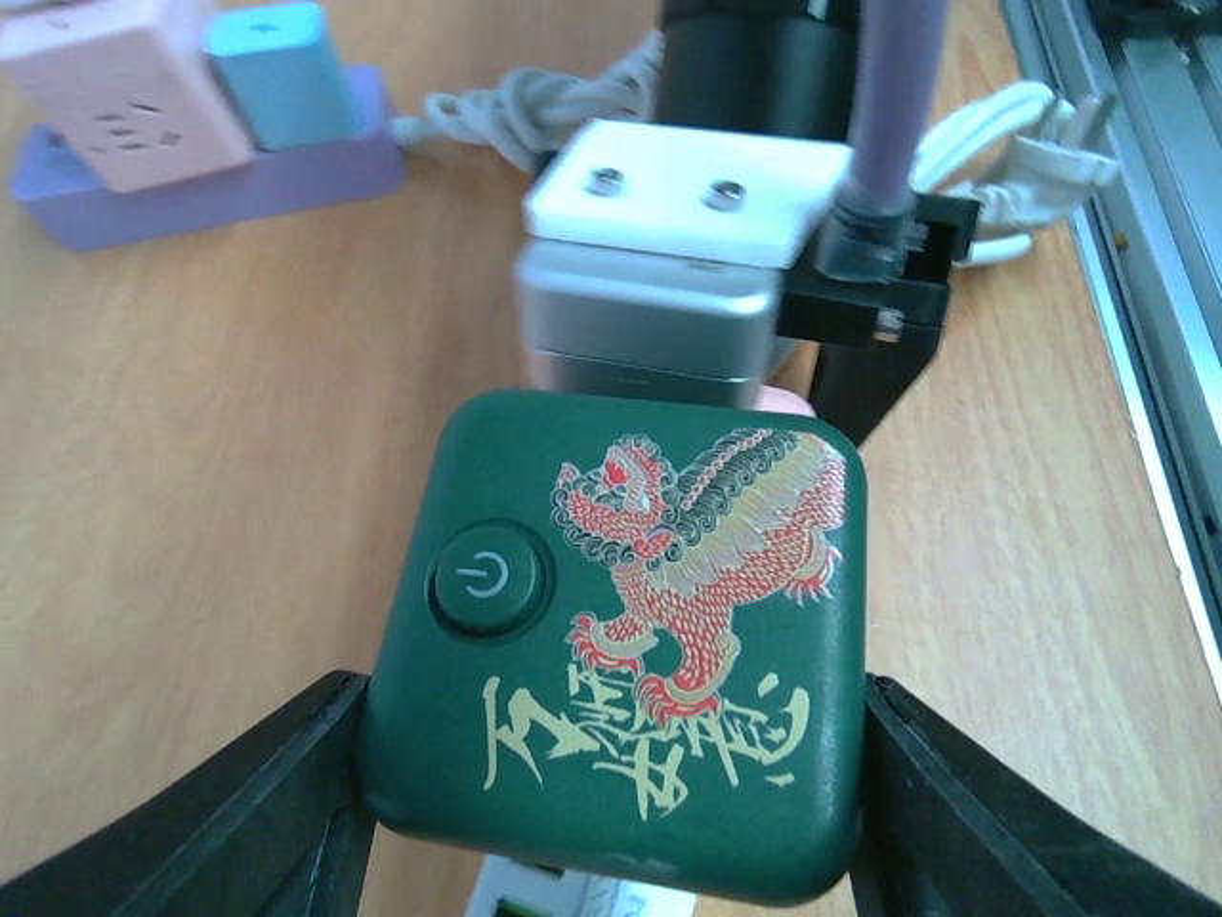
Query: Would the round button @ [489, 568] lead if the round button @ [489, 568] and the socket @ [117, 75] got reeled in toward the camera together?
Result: yes
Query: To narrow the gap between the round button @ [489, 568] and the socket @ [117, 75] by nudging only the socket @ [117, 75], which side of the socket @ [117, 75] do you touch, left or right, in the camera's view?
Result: left
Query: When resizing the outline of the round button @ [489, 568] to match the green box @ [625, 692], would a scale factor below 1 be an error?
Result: yes
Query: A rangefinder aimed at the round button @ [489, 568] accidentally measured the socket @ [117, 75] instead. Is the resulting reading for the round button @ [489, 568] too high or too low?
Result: too high
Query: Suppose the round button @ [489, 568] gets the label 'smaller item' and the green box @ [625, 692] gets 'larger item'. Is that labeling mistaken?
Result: no
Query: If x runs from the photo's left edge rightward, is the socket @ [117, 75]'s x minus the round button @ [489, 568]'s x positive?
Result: no
